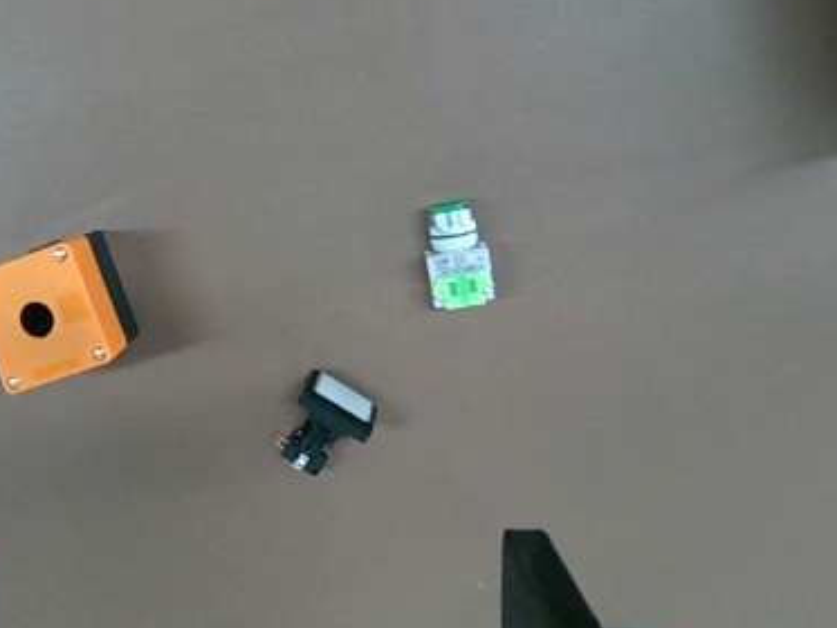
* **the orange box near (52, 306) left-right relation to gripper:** left
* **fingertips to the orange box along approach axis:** 14 inches
